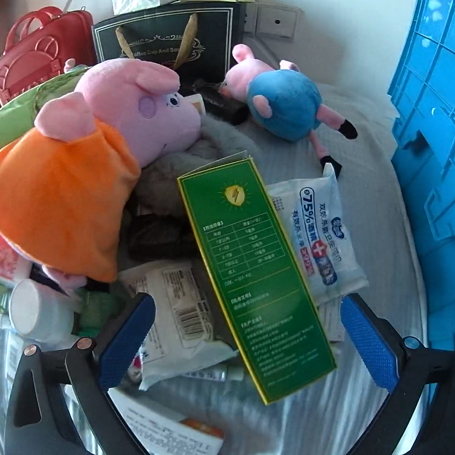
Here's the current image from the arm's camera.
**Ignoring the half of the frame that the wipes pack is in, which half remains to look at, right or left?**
left

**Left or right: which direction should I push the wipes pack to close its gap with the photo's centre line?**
left

